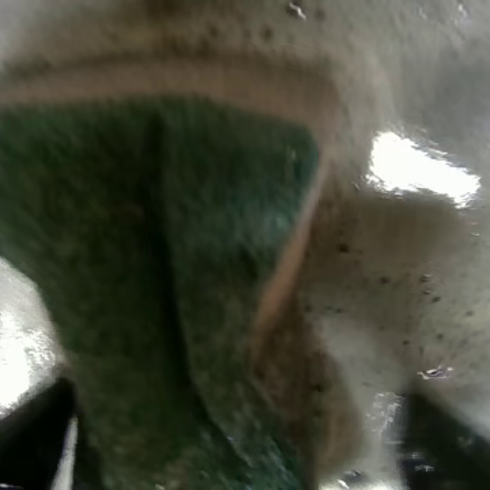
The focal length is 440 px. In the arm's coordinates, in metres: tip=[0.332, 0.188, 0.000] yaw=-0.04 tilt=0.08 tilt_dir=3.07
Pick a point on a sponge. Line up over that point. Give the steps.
Sponge: pixel (127, 172)
Where the gripper would land: (228, 402)
Offset right in the image: about -0.015 m
Offset up in the image: about 0.051 m
Image right, in the arm's axes = (cos(yaw), sin(yaw)) = (cos(-0.04), sin(-0.04)) = (0.999, -0.040)
Image up, in the arm's axes = (-sin(yaw), cos(yaw)) = (0.040, 0.999)
Move = offset right * image right + offset up * image up = -0.015 * (0.999, -0.040) + 0.051 * (0.040, 0.999) = (-0.013, 0.052) m
Goal = tip + move = (0.332, 0.188) + (-0.013, 0.052) = (0.319, 0.240) m
Length of the move = sqrt((-0.013)^2 + 0.052^2) = 0.054 m
Lined up to begin with (within 0.02 m)? 0.054 >= 0.02, so no
